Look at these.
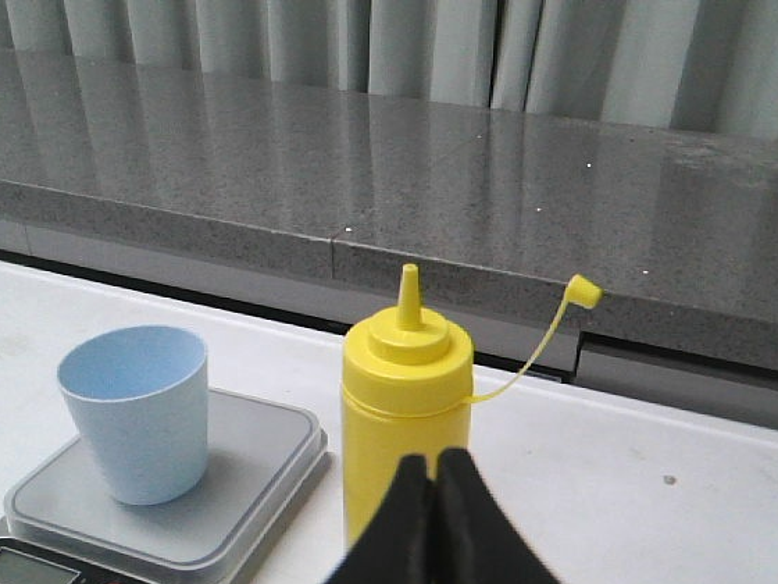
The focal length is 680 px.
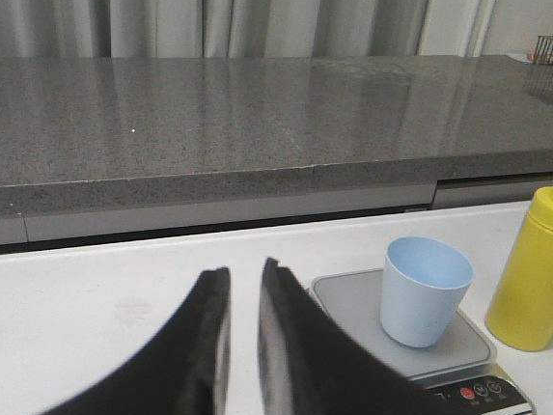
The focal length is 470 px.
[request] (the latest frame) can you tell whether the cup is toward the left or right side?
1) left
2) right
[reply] 2)
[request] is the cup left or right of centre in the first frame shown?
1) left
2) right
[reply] 1)
